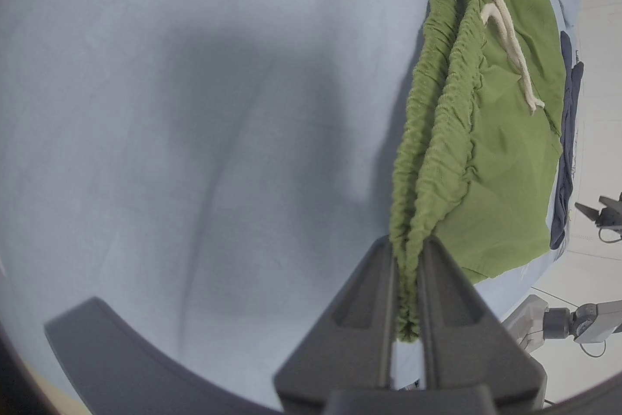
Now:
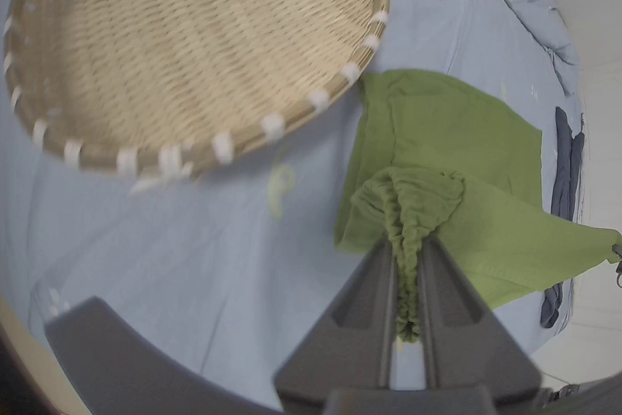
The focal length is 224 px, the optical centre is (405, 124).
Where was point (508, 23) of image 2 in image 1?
out of view
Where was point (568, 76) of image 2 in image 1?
[569, 7]
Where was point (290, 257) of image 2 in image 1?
[357, 61]
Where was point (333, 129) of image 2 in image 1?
out of view
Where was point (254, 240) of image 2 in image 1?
[305, 18]
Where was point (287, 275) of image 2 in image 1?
[351, 92]
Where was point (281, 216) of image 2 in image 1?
out of view
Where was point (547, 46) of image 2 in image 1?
out of view
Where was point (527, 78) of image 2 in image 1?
out of view
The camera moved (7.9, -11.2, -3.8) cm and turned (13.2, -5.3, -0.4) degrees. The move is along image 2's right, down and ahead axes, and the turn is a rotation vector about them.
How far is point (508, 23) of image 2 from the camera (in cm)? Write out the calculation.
Match in image 1: out of view, so can't triangulate
Depth by eye ≈ 53.9 cm
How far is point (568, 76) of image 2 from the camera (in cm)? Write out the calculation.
Match in image 1: (569, 7)
Lens distortion: too large to triangulate
Depth by eye ≈ 82.1 cm
